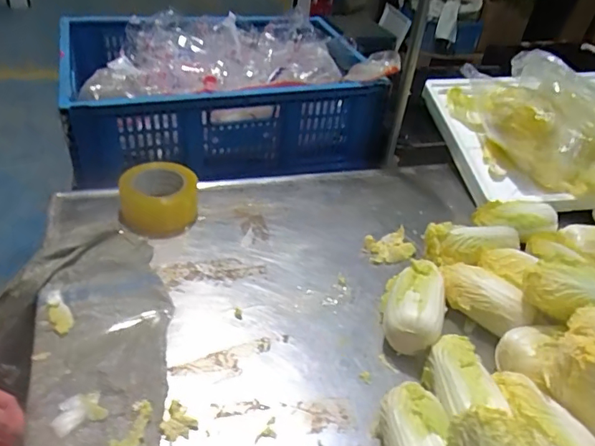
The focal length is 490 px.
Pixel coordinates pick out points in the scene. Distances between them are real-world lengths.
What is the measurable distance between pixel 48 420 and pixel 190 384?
0.15 m

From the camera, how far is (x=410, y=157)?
0.97 m

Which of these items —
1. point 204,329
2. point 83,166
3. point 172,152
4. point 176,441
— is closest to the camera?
point 176,441

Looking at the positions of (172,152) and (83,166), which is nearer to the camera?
(83,166)

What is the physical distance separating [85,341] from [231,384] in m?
0.18

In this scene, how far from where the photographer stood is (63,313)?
61.0 cm

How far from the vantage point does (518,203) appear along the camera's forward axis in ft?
2.72

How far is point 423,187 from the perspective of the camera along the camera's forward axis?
964 mm

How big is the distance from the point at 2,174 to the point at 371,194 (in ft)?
6.01

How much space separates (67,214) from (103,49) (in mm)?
477

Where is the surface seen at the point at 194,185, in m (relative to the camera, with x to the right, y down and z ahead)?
(-0.171, -0.061, 0.805)

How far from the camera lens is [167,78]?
90.5 cm

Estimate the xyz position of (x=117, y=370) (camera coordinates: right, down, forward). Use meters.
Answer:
(-0.206, 0.169, 0.557)

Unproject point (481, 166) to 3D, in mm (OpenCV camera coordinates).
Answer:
(361, -110, 953)

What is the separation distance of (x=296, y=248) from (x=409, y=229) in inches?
8.29

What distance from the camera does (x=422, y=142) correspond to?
3.193 feet

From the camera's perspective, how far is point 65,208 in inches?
30.47

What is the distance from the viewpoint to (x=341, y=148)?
1.00 meters

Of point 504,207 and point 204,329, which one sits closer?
point 204,329

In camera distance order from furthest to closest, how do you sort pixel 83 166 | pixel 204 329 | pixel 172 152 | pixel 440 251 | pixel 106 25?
pixel 106 25 → pixel 172 152 → pixel 83 166 → pixel 440 251 → pixel 204 329

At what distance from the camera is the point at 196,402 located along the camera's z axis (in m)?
0.55

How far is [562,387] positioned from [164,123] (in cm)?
70.4

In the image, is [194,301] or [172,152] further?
[172,152]
